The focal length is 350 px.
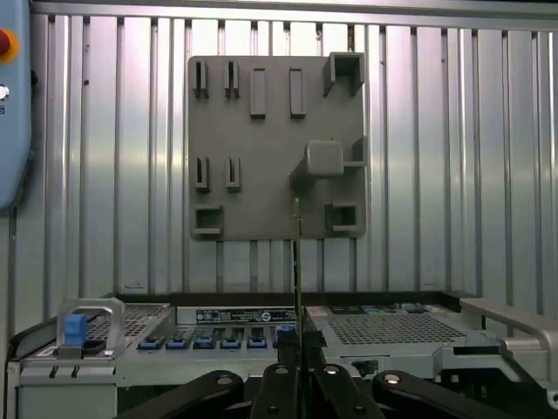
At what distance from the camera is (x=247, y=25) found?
41.7cm

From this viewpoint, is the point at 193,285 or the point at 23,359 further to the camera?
the point at 193,285

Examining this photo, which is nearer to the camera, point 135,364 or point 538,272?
point 135,364

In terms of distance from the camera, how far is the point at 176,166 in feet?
1.33

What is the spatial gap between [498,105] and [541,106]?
0.189 ft

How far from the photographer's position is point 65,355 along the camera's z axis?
235mm

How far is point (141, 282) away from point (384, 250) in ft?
0.95

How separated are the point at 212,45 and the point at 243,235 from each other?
0.23m

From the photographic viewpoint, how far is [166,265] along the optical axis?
0.40 m

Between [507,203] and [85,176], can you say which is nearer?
[85,176]

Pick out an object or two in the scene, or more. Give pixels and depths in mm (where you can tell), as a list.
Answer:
- grey holder plate [261,140]: 406 mm
- ram [297,261]

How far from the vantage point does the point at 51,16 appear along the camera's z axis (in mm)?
404

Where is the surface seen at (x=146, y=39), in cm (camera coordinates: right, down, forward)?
(-15.8, -20.8, 41.0)

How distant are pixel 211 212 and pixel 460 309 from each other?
0.935ft

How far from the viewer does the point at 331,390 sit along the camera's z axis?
3.97 inches

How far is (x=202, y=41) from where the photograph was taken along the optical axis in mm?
414

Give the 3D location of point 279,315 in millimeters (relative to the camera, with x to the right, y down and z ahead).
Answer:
(1, 115, 390)

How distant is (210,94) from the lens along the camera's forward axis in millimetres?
404
